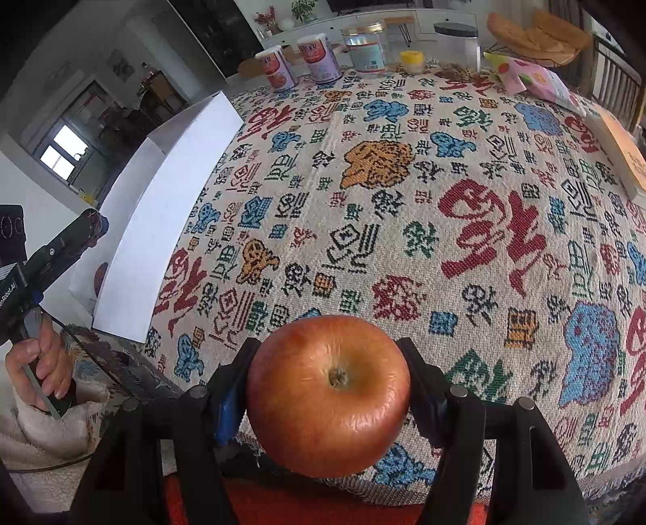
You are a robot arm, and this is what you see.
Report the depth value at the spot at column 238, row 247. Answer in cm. The depth is 30.0 centimeters.
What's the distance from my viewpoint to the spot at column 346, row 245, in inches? It's 9.8 inches away.
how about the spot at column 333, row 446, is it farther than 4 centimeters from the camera Yes.
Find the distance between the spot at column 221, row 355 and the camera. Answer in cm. About 24.9 centimeters from the camera.
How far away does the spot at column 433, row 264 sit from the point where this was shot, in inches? It's about 8.3 inches away.
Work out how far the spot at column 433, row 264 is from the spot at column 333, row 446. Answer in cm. It comes to 18.5 centimeters.
